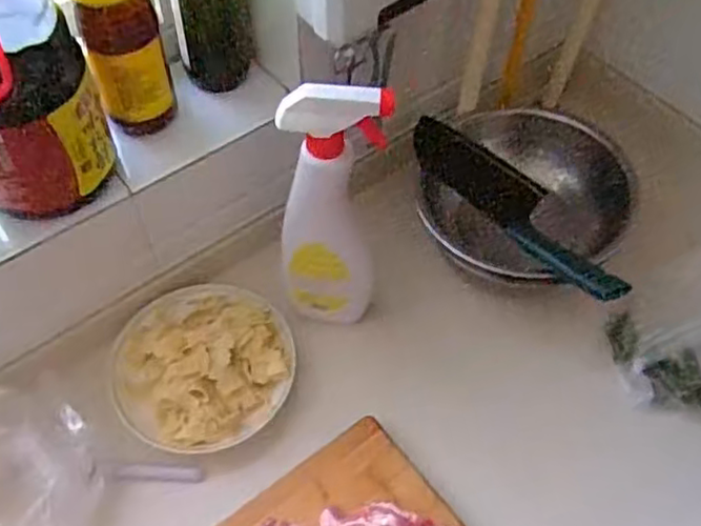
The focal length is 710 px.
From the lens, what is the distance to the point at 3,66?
49.5 centimetres

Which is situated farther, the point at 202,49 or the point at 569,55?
the point at 569,55

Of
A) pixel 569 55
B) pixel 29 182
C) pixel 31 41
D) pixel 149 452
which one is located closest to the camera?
pixel 31 41

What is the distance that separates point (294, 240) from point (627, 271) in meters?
0.502

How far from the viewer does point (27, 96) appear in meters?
0.518

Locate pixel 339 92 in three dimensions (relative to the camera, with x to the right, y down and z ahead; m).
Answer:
(-0.008, -0.128, 0.528)

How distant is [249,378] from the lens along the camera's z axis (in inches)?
27.24

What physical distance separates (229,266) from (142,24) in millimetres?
261

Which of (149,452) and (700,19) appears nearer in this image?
(149,452)

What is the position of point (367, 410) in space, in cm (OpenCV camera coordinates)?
(1.8, 16.1, 77.0)

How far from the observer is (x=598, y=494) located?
83.0 centimetres

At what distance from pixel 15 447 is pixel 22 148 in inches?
10.49

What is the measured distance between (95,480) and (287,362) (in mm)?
206

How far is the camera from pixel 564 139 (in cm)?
78.1

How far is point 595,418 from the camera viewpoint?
0.838m

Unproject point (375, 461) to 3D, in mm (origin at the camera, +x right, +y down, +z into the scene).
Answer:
(23, 184, 655)

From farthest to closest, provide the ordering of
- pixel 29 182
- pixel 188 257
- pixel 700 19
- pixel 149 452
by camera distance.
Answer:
pixel 700 19 > pixel 188 257 > pixel 149 452 > pixel 29 182

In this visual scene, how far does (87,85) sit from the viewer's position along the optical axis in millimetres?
555

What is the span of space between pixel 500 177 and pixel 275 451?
0.366 metres

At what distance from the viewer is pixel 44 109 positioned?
20.93 inches

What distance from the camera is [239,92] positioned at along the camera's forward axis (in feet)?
2.401

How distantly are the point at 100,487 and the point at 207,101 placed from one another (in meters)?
0.389

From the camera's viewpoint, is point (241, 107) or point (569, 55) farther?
point (569, 55)
